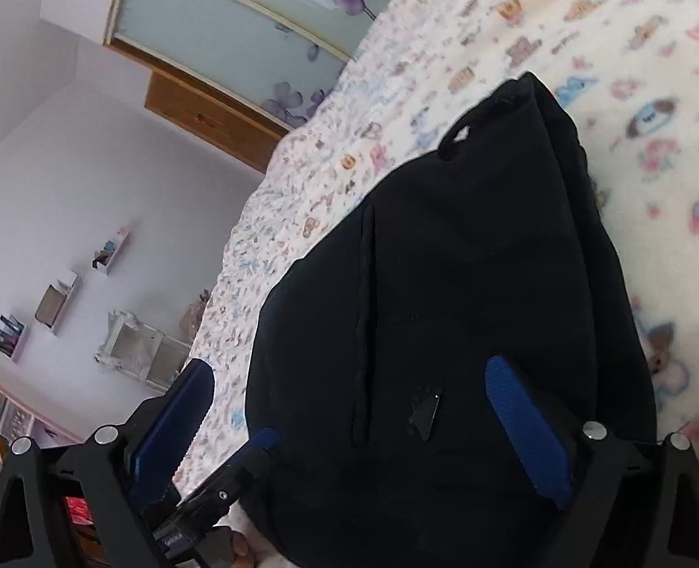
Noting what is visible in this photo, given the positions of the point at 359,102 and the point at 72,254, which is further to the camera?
the point at 72,254

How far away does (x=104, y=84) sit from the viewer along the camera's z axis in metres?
2.54

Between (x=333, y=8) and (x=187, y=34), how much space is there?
104.5cm

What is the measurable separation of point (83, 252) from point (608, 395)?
3011 millimetres

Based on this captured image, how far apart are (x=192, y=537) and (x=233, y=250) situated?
0.95 metres

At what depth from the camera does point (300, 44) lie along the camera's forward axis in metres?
1.76

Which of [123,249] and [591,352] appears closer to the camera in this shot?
[591,352]

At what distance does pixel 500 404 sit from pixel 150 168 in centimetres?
346.3

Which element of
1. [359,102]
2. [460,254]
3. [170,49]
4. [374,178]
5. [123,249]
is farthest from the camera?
[123,249]

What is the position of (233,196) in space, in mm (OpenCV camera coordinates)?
(-1141, -844, 3205)

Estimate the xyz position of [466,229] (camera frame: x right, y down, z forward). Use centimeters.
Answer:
(4.8, -2.2, 13.6)

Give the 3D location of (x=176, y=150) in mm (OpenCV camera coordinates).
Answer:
(-1744, -1312, 2993)

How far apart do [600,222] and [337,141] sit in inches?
26.91

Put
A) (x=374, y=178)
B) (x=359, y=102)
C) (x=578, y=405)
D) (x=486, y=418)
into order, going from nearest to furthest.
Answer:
(x=578, y=405), (x=486, y=418), (x=374, y=178), (x=359, y=102)

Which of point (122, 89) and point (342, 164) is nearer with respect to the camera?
point (342, 164)

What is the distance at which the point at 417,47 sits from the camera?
1.504 ft

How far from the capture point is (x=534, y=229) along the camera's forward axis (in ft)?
0.35

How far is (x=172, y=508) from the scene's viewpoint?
0.22m

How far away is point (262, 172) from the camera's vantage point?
11.422ft

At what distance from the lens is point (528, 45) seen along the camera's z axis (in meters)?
0.18

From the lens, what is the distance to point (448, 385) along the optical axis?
12.5cm

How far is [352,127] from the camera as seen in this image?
2.167 ft

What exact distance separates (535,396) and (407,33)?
79.3 centimetres
